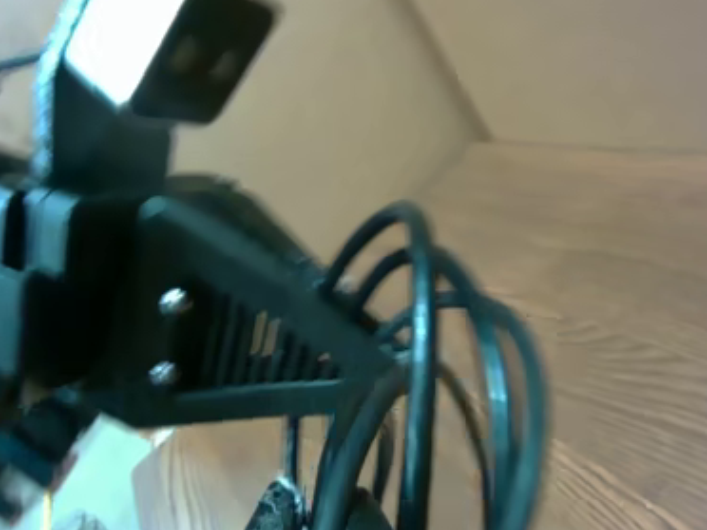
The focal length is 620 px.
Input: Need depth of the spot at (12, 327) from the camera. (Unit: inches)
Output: It's 5.7 in away.
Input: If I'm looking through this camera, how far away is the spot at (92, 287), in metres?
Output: Its depth is about 0.157 m.
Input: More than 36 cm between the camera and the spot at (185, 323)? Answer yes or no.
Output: No.
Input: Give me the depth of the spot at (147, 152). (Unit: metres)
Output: The spot at (147, 152) sits about 0.185 m away.
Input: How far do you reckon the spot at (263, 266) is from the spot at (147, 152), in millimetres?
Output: They're about 58 mm apart.
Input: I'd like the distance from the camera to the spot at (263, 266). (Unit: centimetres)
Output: The camera is 15.9 cm from the spot at (263, 266).
